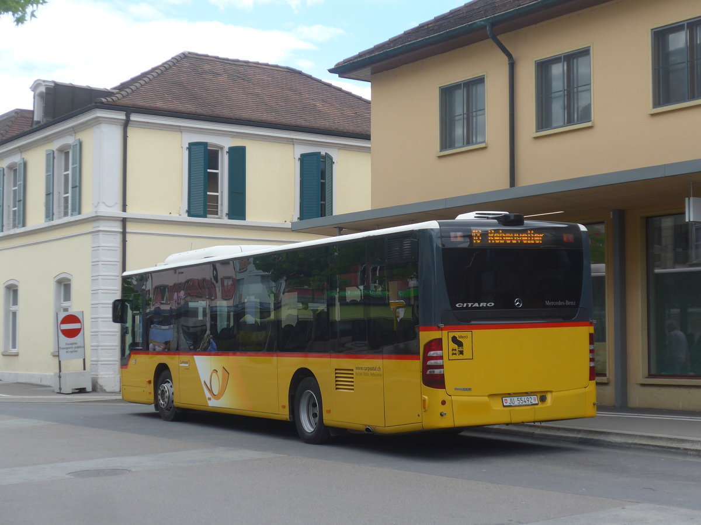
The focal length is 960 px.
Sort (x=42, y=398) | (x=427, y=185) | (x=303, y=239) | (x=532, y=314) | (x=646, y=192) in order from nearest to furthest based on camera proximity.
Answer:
(x=532, y=314) < (x=646, y=192) < (x=427, y=185) < (x=42, y=398) < (x=303, y=239)

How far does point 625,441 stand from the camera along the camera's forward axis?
12.1 m

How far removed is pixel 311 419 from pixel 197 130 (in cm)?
1781

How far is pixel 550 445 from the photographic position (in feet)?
41.7

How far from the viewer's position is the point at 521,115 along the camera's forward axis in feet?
56.5

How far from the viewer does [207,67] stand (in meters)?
33.3

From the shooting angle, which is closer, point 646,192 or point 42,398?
point 646,192

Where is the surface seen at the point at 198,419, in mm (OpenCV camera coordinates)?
(-2838, 2936, 17891)

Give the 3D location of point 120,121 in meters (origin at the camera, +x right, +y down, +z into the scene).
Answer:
(-6.70, -4.12, 27.91)

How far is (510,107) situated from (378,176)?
3920 mm

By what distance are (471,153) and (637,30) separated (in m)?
3.99

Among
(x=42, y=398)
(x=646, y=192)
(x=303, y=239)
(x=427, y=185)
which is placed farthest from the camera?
(x=303, y=239)

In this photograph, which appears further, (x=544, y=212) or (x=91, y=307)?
(x=91, y=307)

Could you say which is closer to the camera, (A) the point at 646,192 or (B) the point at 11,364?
(A) the point at 646,192

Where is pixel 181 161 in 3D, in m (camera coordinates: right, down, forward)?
(-5.12, -3.08, 29.17)

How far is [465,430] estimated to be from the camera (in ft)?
47.9

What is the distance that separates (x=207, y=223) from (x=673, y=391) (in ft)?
57.0

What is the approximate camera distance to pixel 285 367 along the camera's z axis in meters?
13.6

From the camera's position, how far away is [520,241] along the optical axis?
11602 millimetres

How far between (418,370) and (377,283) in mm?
1329

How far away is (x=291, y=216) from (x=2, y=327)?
10680 mm

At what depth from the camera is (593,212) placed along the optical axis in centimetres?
1641

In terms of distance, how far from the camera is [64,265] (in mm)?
29312
